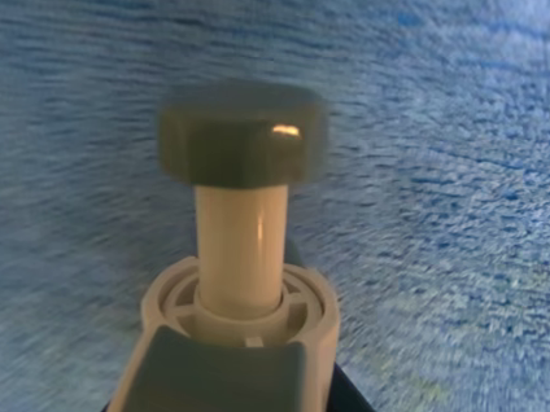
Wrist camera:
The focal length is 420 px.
Determine the additional camera distance of the cloth at pixel (492, 169) over pixel (223, 340). [m] No need to be exact. Number only.

0.03

In this picture, how far from the camera is pixel (206, 410) (m)? No need to be exact. Number only.

0.06

Is it pixel (265, 391) or pixel (454, 90) that's farther from the camera?

pixel (454, 90)

At what distance from the camera does pixel (548, 366) appear (m)? No need to be exact. Number only.

0.13

Estimate depth: pixel (219, 68). [m] No need to be exact. Number only.

0.10

